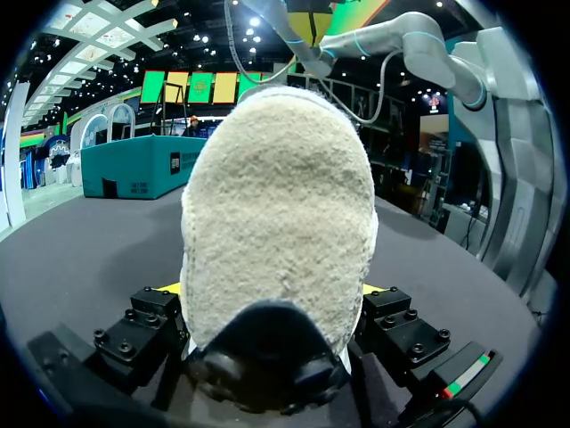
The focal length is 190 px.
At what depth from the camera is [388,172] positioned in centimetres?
251.2

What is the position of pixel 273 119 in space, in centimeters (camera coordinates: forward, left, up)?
(5.2, 0.2, 2.8)

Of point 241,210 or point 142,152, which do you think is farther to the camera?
point 142,152

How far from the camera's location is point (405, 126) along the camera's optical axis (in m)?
2.229

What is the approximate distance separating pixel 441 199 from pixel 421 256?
2089 mm

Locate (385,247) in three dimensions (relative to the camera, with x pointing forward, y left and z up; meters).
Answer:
(0.226, -0.145, -0.046)

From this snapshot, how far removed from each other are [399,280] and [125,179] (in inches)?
20.69

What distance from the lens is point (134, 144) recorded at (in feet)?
0.975

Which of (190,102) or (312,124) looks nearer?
(312,124)

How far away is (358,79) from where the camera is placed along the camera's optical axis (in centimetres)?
409.9

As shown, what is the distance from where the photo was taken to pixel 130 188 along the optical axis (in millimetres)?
329

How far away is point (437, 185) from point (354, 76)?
4399 millimetres

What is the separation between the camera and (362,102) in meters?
1.983

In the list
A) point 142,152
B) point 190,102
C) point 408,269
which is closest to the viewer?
point 408,269

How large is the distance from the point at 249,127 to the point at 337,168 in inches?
1.13

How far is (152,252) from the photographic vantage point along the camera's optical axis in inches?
6.66

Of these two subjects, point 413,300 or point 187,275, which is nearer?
point 187,275

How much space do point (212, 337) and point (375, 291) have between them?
71 mm

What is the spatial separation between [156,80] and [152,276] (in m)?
7.425

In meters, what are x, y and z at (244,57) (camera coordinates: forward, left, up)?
(4.421, 1.109, 4.978)

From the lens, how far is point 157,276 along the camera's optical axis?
0.136 meters

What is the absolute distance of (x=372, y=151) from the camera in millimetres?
2265

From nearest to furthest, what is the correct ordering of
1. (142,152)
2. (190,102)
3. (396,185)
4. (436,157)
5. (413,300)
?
1. (413,300)
2. (142,152)
3. (436,157)
4. (396,185)
5. (190,102)
